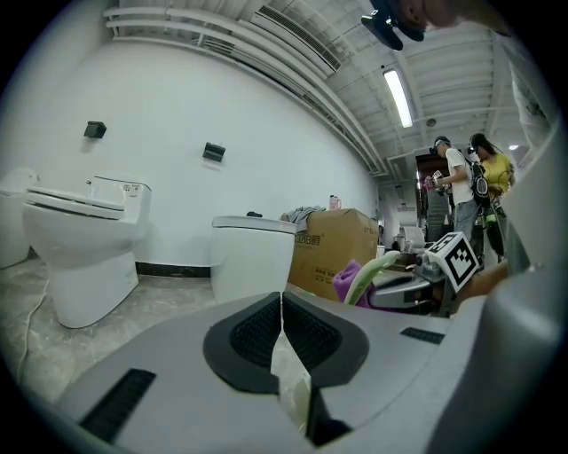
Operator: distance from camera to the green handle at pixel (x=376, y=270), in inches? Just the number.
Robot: 5.7
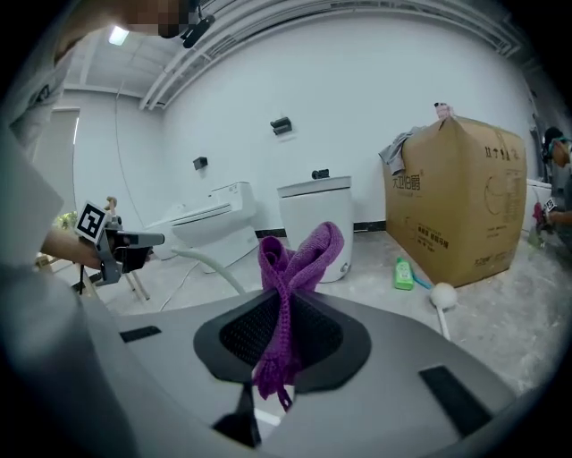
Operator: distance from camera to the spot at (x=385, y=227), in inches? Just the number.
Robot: 41.0
